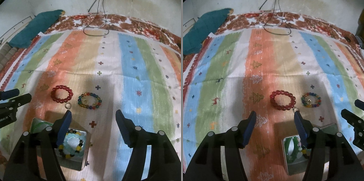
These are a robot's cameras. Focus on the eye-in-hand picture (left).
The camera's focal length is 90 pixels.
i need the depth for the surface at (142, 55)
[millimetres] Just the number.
348
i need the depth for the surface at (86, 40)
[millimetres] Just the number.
417
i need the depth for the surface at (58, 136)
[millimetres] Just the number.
70
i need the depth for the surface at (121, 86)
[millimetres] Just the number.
264
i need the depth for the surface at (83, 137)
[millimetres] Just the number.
195
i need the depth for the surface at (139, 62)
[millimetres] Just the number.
320
